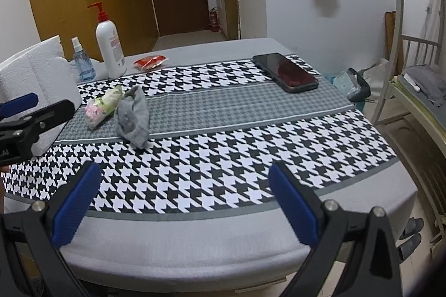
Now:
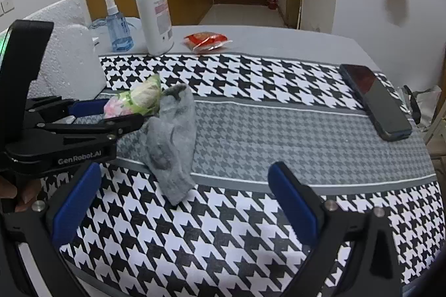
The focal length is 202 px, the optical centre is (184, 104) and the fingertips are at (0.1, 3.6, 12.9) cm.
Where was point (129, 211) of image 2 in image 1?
[113, 163]
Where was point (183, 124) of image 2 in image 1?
[139, 108]
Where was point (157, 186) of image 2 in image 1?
[129, 145]
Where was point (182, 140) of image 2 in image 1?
[140, 116]
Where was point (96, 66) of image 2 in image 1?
[74, 88]
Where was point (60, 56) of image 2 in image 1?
[52, 79]
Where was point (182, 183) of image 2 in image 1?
[143, 131]
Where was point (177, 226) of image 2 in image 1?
[145, 162]
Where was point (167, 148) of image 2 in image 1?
[131, 114]
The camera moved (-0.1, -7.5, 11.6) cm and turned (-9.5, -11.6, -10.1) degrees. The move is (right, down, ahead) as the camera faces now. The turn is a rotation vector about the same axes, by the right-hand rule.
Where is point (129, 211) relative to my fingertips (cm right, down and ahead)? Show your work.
Same point in image 1: (113, 163)
Lens distortion: too large to triangulate
Depth ≈ 16.0 cm
Right of the camera ≈ -4.9 cm
Down from the camera ≈ 9.7 cm
Offset = (right, down, depth) − fingertips = (-4.9, 9.7, 16.0) − (0.1, 3.6, 12.9) = (-5.0, 6.1, 3.1) cm
Would the fingertips close on that exact spot? no
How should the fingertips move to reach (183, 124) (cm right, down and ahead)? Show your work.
Same point in image 1: (139, 108)
Lens distortion: small
Without the rotation = (139, 108) rotated by (9.5, 11.6, 10.1) degrees = (183, 70)
Shift in y = 70 − 124 = -54 px
Pixels from centre = 70 − 104 = -34 px
Depth = (focal length × move down − pixels from centre × move ahead) / shift = (202 × (-7.5) − (-34) × 11.6) / (-54) = (-1515 − (-394.4)) / (-54) = -1120.6 / (-54) = 20.8 cm
Right of the camera = (x − centre x) × depth / focal length = (183 − 184) × 20.8 / 202 = -0.1 cm
Down from the camera = (y − centre y) × depth / focal length = (124 − 104) × 20.8 / 202 = 2.1 cm
Offset = (right, down, depth) − fingertips = (-0.1, 2.1, 20.8) − (0.1, 3.6, 12.9) = (-0.2, -1.5, 7.9) cm
Would the fingertips close on that exact spot? no
